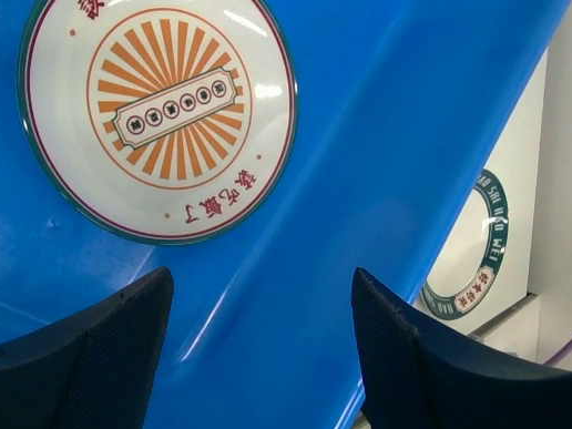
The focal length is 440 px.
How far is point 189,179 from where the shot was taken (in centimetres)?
32.5

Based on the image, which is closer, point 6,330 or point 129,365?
point 129,365

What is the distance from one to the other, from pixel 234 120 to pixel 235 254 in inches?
4.30

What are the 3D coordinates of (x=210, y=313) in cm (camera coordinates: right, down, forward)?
(-6.3, 8.2, 35.8)

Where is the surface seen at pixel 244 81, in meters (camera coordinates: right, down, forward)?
(-0.032, -0.102, 0.337)

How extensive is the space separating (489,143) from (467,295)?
346mm

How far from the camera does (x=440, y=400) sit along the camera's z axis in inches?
2.72

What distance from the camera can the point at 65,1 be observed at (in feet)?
0.82

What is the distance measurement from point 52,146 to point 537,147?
0.67 metres

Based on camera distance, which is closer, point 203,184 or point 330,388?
point 330,388

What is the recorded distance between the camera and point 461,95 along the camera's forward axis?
0.34m

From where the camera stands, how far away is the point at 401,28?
0.42m

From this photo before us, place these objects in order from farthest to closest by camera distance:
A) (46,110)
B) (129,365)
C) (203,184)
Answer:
(203,184)
(46,110)
(129,365)

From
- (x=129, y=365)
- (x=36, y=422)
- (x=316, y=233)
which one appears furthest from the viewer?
(x=316, y=233)

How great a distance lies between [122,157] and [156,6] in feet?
0.34

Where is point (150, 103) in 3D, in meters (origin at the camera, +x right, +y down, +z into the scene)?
(-0.093, -0.076, 0.298)

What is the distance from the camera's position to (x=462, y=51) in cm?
36.0

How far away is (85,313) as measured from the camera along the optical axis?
3.84 inches

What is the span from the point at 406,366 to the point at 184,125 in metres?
0.27

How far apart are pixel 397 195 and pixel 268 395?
6.78 inches

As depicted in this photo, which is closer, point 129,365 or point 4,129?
point 129,365

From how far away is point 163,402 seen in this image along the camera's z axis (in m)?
0.31

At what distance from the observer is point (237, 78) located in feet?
1.10
